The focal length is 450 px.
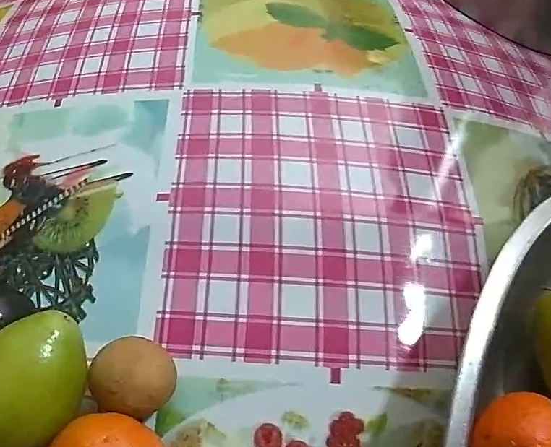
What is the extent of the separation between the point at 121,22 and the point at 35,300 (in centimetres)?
16.9

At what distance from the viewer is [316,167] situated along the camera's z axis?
181 millimetres

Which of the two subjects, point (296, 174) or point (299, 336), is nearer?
point (299, 336)

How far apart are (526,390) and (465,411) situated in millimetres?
58

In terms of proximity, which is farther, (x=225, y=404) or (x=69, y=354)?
(x=225, y=404)

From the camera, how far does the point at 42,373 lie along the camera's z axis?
3.98 inches

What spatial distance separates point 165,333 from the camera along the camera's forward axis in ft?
0.471

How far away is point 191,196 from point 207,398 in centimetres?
7.7

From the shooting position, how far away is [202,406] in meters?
0.132

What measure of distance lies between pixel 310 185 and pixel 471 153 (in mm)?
84

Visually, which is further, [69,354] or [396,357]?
[396,357]

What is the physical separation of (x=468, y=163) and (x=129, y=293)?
0.516ft

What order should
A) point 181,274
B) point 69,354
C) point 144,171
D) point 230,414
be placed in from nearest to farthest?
1. point 69,354
2. point 230,414
3. point 181,274
4. point 144,171

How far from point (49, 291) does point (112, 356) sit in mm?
51

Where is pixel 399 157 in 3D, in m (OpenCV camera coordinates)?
(0.054, -0.030, 0.188)

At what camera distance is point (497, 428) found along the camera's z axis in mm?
108

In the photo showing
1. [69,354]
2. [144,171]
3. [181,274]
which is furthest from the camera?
[144,171]

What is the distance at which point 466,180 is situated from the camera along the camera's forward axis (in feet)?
0.610

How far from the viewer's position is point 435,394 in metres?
0.140

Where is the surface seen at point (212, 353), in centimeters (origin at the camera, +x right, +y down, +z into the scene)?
(-2.1, 4.3, 14.1)

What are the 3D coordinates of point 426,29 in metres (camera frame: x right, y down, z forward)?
(0.097, -0.121, 0.243)

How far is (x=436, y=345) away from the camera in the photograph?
149mm

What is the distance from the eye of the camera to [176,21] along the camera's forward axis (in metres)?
0.229
